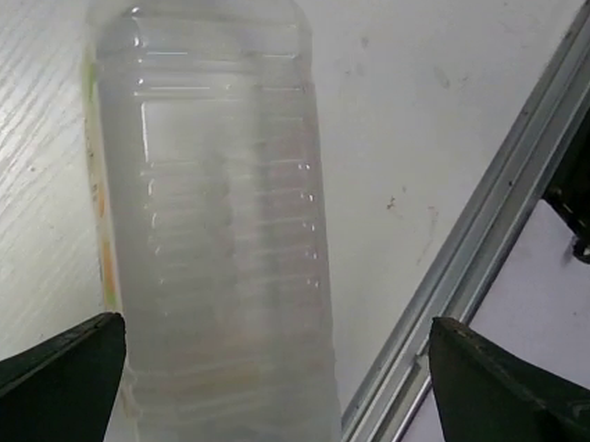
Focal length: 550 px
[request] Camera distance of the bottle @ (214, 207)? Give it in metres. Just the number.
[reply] 0.184
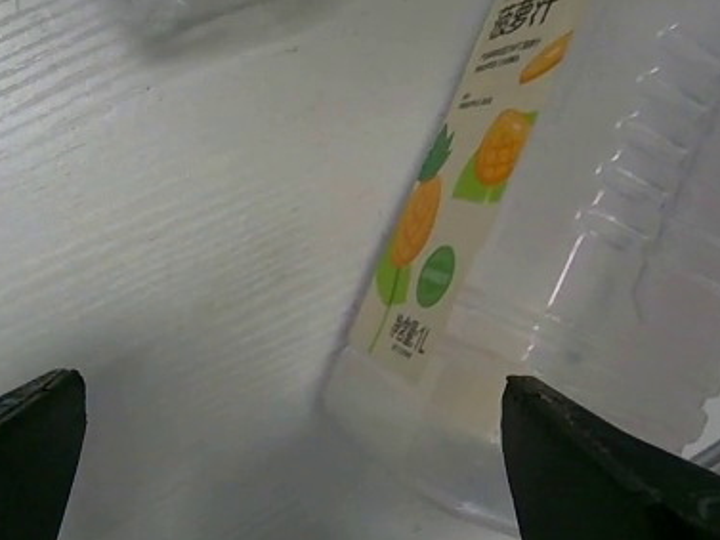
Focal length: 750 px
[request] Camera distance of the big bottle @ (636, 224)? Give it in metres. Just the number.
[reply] 0.176
